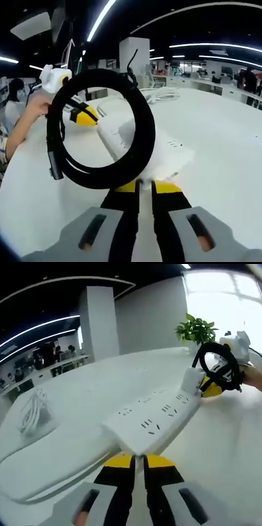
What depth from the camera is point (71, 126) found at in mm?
314

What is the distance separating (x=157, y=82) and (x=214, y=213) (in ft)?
11.068

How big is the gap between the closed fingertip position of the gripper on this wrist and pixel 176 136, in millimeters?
127

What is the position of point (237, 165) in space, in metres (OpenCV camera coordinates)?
(0.176, 0.060, 0.125)

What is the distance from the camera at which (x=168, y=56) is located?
459.9cm

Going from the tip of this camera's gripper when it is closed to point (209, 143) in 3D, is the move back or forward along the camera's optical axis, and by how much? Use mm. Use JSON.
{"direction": "forward", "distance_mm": 67}

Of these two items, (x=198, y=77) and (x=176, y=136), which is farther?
(x=198, y=77)

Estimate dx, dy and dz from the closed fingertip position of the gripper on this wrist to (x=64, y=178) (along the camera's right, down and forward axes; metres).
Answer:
(-0.135, 0.017, 0.024)

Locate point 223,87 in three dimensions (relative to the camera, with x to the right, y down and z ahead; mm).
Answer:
(1671, -821, 1510)

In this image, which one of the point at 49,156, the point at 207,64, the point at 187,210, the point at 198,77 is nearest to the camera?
the point at 187,210

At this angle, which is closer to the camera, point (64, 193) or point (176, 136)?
point (64, 193)

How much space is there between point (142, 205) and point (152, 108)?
33.4 cm

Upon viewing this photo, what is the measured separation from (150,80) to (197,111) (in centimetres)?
324.5

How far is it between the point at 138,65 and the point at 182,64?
2.205 m

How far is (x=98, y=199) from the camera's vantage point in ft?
0.393

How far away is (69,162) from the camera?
90mm

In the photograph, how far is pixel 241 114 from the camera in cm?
32.4

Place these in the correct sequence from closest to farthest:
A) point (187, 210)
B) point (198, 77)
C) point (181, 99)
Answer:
1. point (187, 210)
2. point (181, 99)
3. point (198, 77)

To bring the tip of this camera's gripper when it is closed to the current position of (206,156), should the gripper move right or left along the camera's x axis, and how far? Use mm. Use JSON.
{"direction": "right", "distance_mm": 98}

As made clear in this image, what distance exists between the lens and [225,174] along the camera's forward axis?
0.120 metres

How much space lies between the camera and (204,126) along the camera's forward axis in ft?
0.833

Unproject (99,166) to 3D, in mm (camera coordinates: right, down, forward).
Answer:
(-50, 55, 171)

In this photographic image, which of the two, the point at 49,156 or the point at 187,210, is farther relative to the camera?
the point at 49,156

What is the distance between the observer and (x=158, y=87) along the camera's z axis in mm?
3045

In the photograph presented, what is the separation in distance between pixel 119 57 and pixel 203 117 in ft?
17.637

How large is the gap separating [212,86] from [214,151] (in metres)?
3.158

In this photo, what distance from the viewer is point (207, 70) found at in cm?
377.4
